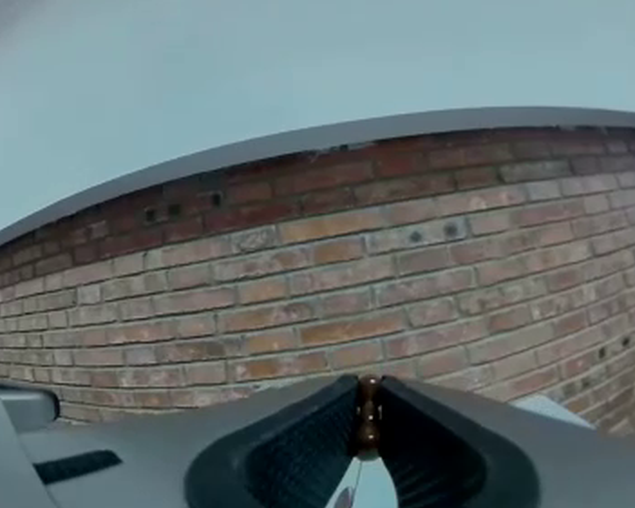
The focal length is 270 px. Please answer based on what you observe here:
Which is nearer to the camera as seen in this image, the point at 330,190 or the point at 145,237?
the point at 330,190

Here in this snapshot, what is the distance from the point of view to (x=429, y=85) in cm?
45.5

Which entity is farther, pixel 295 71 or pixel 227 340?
pixel 227 340

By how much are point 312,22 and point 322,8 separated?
5.7 cm

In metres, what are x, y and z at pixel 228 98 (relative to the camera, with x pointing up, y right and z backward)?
(0.315, -0.190, -0.514)

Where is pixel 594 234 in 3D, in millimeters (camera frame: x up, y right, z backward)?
(50, 721, -496)

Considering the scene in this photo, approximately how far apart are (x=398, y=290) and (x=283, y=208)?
1.038 ft

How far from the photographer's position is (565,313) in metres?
0.497

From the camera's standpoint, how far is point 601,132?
50.6 cm

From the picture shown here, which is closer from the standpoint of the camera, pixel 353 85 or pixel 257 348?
pixel 353 85

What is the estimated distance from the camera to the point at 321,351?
1.906 feet

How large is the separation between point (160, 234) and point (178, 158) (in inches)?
9.14

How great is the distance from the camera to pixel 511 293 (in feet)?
1.725

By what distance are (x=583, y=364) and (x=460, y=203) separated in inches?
21.51

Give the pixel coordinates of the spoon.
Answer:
[350, 492]

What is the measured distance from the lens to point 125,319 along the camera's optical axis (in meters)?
0.661

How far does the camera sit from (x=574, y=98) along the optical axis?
0.402m

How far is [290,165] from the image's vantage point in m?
0.627
